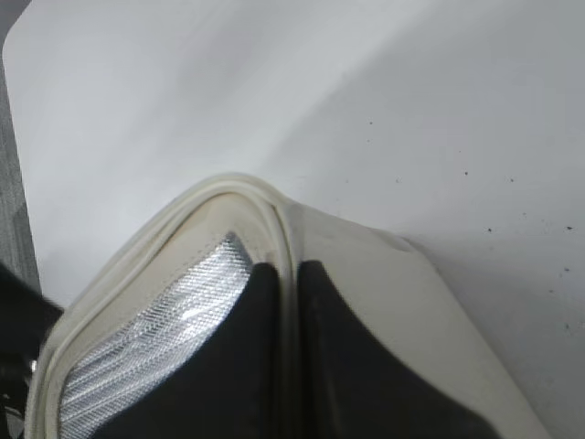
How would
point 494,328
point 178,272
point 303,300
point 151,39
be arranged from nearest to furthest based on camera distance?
point 303,300 → point 178,272 → point 494,328 → point 151,39

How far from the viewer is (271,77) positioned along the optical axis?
333 millimetres

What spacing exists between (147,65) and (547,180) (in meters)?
0.349

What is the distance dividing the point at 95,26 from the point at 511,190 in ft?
1.480

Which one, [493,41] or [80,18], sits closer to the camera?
[493,41]

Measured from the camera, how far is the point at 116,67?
1.477 ft

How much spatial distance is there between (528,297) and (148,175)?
308mm

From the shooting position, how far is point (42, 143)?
51.0 centimetres

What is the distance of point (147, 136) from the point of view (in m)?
0.406

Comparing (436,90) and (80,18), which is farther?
(80,18)

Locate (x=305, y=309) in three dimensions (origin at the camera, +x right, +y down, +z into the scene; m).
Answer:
(0.002, 0.022, 0.094)

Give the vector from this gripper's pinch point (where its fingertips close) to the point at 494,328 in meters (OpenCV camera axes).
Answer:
(0.102, 0.038, 0.107)

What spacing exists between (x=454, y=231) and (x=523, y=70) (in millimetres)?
92

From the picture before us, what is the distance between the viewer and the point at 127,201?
40.7 centimetres

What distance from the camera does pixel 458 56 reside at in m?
0.258

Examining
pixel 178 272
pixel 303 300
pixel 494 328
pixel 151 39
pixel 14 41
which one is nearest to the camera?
pixel 303 300

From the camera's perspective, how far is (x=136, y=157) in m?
0.410

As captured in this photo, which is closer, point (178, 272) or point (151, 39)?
point (178, 272)

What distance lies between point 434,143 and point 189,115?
0.691ft

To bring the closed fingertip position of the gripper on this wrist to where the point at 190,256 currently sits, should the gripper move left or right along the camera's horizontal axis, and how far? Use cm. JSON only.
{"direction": "left", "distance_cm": 3.1}

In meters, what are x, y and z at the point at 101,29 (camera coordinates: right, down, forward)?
(-0.205, -0.183, 0.478)

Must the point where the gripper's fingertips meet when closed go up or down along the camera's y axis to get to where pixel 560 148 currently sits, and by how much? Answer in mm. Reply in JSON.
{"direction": "up", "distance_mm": 52}

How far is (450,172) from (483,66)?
61 mm

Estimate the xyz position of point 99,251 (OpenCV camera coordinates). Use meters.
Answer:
(-0.182, 0.045, 0.420)

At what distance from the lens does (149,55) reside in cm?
42.3

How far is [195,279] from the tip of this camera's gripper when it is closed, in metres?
0.032

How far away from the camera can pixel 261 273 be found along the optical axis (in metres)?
0.108
